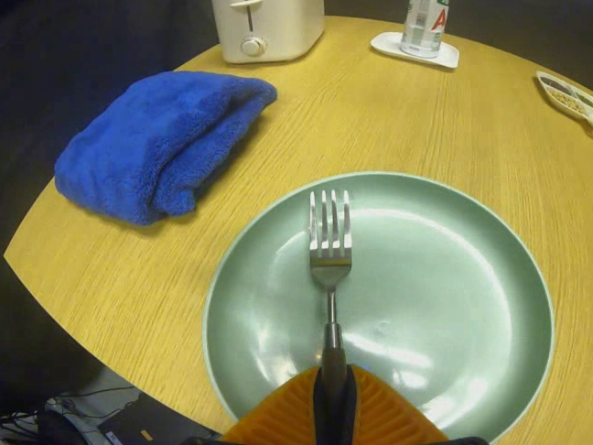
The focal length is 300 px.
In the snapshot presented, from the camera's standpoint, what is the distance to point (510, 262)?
0.151 metres

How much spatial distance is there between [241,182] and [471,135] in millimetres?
222

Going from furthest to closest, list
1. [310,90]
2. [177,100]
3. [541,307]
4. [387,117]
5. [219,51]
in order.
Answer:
[219,51]
[310,90]
[387,117]
[177,100]
[541,307]

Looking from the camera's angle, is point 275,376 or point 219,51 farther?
point 219,51

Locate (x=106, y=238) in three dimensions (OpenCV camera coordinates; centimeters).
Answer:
(-16.0, 1.1, 20.8)

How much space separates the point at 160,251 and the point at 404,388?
18.9cm

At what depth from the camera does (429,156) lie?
228mm

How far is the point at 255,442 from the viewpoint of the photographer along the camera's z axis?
0.067 m

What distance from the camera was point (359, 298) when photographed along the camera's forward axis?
0.162 meters

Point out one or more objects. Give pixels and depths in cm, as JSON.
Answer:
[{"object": "fork", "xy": [328, 251], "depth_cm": 16.7}, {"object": "table", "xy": [496, 131], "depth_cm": 24.6}, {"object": "green plate", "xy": [461, 278], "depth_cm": 15.8}]

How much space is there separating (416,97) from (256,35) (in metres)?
0.213

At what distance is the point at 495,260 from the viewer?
15.8cm

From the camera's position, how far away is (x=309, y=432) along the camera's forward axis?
74 millimetres

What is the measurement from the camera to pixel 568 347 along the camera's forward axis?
12.2 centimetres

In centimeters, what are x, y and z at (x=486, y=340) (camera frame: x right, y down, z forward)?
(11.1, 7.9, 13.5)

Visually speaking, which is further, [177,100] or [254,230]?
[177,100]

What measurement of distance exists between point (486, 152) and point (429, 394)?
0.240 m

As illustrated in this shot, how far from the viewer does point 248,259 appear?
0.168 m
